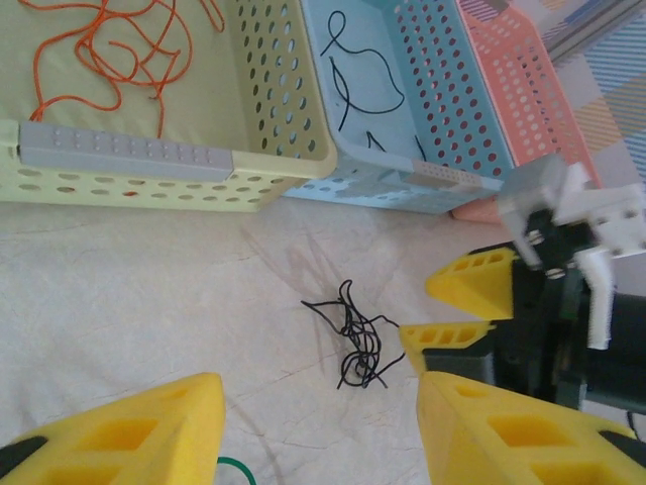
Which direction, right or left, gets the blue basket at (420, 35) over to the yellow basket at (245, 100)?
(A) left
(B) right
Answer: (A) left
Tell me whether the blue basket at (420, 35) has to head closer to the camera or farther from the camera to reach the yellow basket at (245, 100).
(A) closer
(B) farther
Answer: (A) closer
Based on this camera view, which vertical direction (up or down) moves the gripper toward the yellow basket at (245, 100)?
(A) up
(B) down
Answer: (A) up
